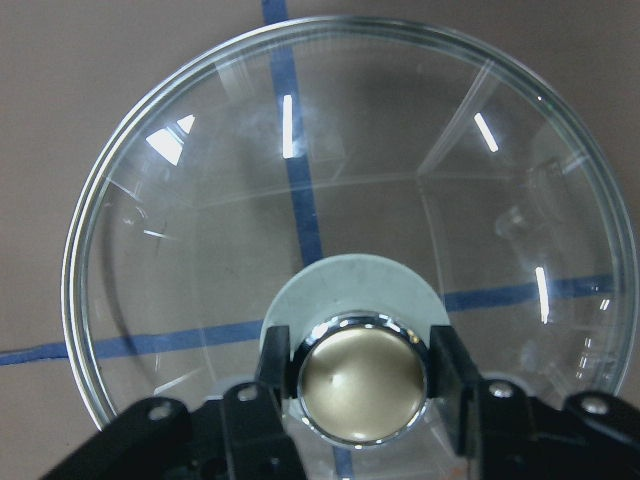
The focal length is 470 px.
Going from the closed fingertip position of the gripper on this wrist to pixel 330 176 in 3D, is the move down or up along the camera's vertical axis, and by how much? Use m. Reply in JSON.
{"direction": "up", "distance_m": 0.066}

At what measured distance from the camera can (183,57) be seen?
19.7cm

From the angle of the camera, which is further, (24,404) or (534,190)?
(24,404)

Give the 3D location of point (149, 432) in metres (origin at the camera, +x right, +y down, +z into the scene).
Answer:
(-0.037, 0.040, 0.096)

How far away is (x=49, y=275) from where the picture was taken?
0.730ft

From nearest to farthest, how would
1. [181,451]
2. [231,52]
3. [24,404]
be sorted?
1. [181,451]
2. [231,52]
3. [24,404]

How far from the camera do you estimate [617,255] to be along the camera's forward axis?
7.65 inches

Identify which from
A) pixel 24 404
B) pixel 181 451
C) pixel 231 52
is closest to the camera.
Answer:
pixel 181 451

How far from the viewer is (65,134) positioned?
206 millimetres

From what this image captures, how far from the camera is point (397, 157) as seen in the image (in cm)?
20.8

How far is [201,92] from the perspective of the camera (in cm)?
20.1

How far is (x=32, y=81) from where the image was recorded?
0.200 m

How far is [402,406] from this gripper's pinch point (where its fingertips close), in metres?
0.025

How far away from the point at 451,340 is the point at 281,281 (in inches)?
4.03

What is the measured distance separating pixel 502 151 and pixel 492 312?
0.077 metres

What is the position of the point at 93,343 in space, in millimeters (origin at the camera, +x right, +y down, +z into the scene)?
(-112, 50, 222)

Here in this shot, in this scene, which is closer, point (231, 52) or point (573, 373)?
point (231, 52)

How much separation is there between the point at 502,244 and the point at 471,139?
0.168 ft

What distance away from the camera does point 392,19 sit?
7.58 inches

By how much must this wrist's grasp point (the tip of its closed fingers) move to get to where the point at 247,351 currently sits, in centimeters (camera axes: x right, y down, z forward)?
(-5.2, 1.8, 7.3)

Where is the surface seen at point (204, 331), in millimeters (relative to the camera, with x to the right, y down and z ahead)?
(-61, 46, 229)

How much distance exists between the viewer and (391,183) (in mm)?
211

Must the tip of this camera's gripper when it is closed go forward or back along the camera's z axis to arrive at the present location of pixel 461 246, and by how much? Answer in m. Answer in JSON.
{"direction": "forward", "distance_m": 0.059}

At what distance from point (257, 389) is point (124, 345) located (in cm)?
14.7

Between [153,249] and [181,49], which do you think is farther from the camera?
[153,249]

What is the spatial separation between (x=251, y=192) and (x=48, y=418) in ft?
0.533

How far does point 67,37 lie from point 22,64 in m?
0.023
